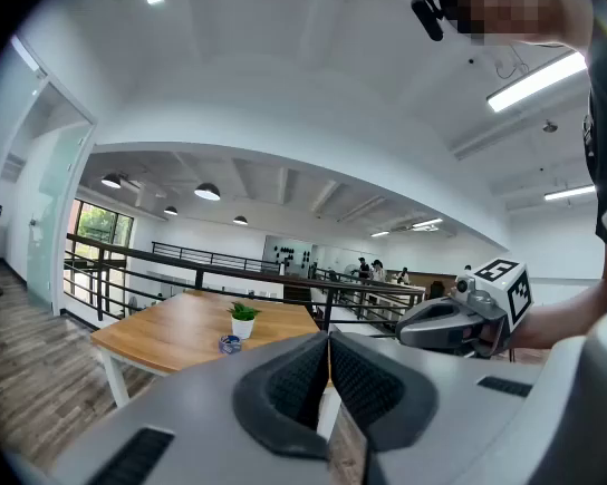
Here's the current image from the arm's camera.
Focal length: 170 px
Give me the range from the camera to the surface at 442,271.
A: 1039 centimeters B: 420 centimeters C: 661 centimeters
B
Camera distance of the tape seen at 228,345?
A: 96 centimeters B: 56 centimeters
B
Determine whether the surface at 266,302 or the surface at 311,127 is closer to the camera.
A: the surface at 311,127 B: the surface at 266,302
B
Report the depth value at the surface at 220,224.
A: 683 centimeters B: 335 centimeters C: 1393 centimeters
A
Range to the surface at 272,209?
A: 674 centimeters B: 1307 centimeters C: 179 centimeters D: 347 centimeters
A
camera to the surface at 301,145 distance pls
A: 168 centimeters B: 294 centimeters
A
